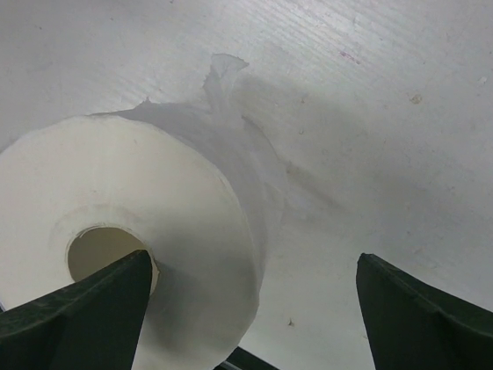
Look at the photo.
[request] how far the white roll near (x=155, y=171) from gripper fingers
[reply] 5 centimetres
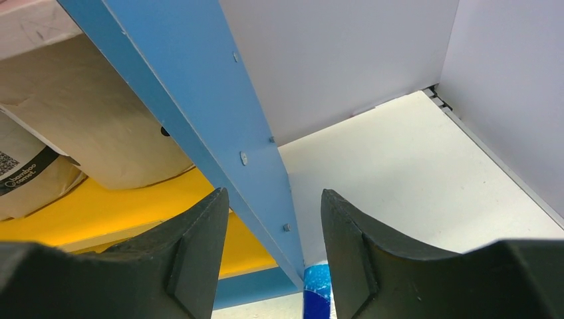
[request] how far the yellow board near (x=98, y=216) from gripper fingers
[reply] 13 centimetres
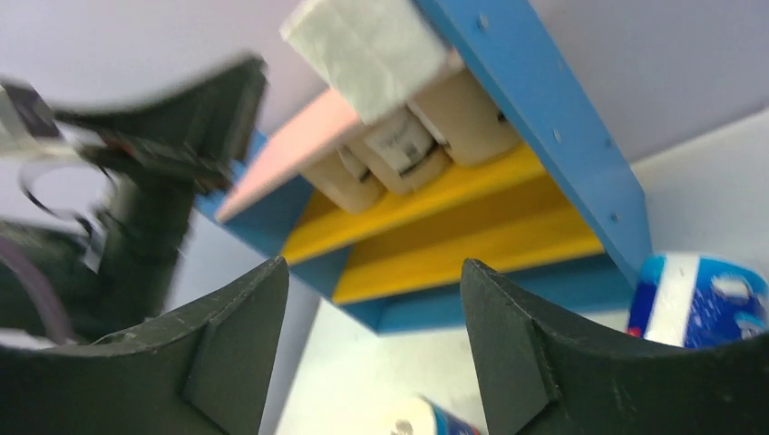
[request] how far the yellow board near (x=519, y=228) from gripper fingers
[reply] 42 centimetres
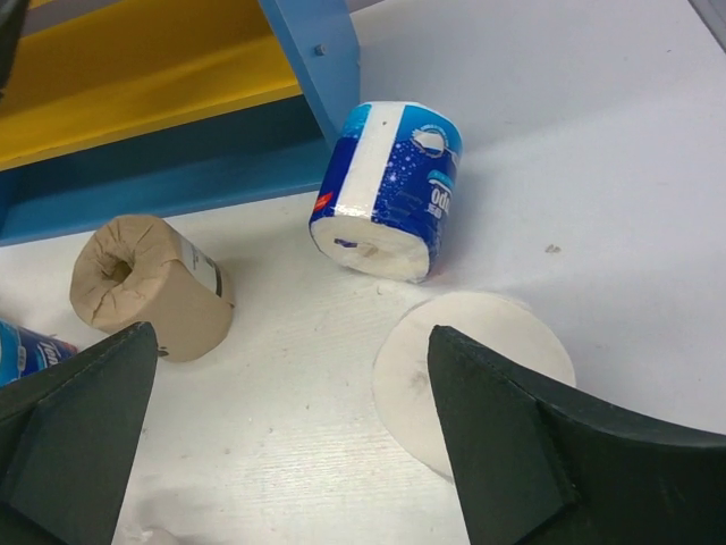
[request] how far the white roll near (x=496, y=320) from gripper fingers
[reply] 19 centimetres
